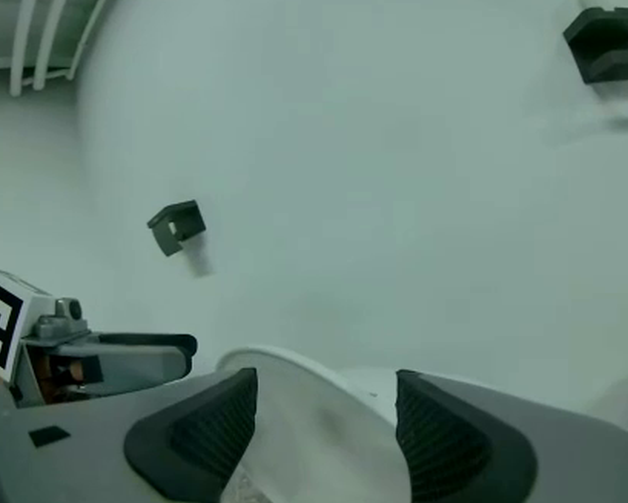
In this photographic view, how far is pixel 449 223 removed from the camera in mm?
381

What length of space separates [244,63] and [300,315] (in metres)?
0.666

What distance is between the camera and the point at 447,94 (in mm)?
315

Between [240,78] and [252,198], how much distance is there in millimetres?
308

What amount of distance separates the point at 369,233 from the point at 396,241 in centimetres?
5.8

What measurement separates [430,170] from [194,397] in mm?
438

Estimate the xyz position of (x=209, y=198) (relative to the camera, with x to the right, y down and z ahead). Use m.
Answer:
(-0.311, -0.157, 0.648)

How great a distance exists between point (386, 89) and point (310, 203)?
0.273m

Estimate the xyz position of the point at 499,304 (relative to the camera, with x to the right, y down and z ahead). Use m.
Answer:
(0.362, 0.104, 0.371)

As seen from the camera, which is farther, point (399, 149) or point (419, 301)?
point (419, 301)

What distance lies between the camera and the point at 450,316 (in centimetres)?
42.6

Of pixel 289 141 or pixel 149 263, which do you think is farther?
pixel 149 263

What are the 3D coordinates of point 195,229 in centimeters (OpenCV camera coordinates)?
(-38.0, -7.1, 69.8)

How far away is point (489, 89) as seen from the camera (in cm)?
28.0

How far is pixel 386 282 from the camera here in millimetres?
474

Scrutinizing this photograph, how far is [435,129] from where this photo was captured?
345 mm

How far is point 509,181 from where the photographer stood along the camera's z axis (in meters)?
0.311

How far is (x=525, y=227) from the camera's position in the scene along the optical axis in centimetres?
31.6

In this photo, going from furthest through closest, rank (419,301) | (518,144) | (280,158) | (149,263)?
1. (149,263)
2. (280,158)
3. (419,301)
4. (518,144)

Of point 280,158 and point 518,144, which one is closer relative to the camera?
point 518,144

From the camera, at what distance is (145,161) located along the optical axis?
76.9 centimetres

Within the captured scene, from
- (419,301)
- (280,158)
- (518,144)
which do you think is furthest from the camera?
(280,158)

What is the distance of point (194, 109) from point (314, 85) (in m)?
0.398
